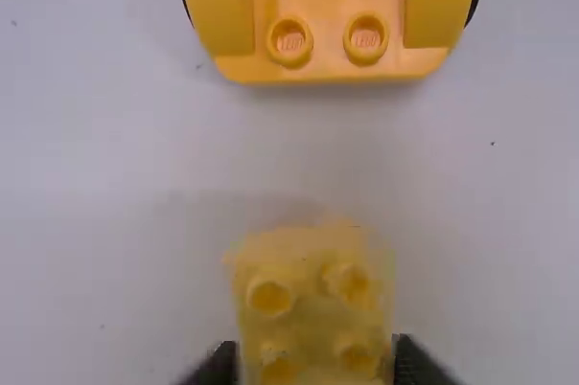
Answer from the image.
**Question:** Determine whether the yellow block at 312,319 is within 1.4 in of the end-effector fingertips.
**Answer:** yes

